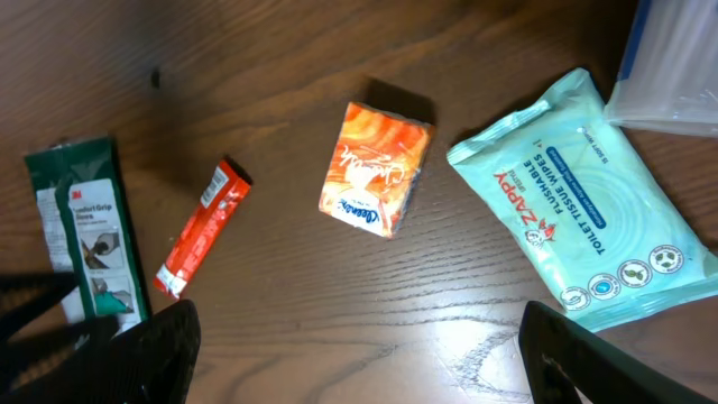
Prompt: To protect a centred gripper from the red stick packet located at 226,192, on which side should a bumper pad go, right or left?
Response: Left.

Prompt: In a horizontally flipped, selfie-style version of this photo, is the red stick packet located at 226,192 on the left or right?
Response: Right.

